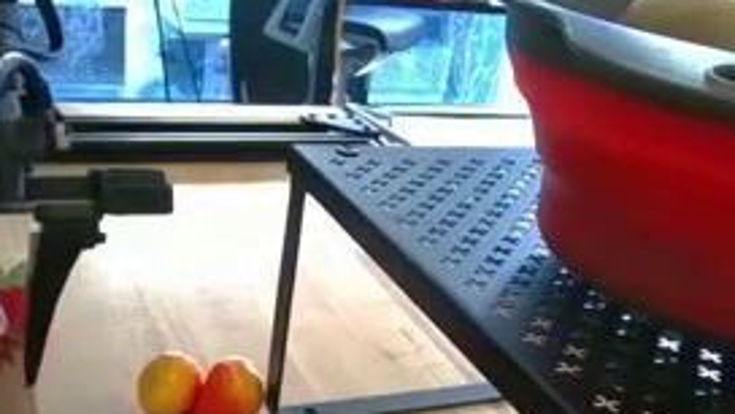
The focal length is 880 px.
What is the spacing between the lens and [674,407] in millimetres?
204

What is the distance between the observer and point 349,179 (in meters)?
0.336

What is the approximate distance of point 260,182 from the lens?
74.2cm

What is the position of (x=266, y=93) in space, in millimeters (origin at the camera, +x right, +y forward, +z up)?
(-390, 3417, 426)

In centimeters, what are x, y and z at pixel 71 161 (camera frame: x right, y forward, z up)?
(-24.6, 72.9, 3.7)

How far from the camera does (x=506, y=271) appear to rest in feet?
0.878

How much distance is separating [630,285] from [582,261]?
18 millimetres

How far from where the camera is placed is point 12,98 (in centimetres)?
35.4

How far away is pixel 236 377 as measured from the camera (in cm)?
40.0

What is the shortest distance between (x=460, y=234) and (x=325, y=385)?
0.600 feet

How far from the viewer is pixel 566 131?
22.6 cm

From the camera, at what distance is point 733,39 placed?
27.6 cm

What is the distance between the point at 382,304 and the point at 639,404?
1.152 feet

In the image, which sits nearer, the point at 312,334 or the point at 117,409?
the point at 117,409

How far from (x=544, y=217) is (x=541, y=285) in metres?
0.022

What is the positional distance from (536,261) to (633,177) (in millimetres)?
72

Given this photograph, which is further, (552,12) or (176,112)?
(176,112)

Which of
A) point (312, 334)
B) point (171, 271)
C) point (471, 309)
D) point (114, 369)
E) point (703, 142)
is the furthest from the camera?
point (171, 271)

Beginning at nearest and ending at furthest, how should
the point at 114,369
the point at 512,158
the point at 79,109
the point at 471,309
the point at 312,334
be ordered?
the point at 471,309 → the point at 512,158 → the point at 114,369 → the point at 312,334 → the point at 79,109

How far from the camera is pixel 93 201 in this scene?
1.271 ft

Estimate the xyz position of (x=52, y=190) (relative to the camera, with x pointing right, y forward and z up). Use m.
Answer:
(-0.140, 0.387, 0.007)

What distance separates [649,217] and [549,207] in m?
0.049

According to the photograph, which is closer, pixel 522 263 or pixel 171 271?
pixel 522 263
